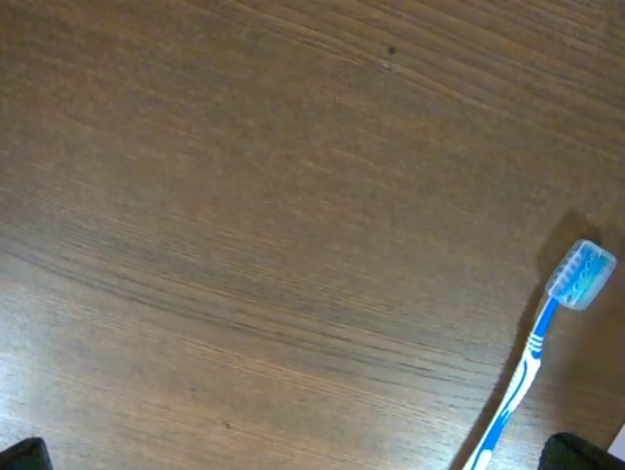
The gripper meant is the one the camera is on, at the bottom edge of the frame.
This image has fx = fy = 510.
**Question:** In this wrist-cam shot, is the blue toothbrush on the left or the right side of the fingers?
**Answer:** right

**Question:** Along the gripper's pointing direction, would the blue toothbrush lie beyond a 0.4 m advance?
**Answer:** No

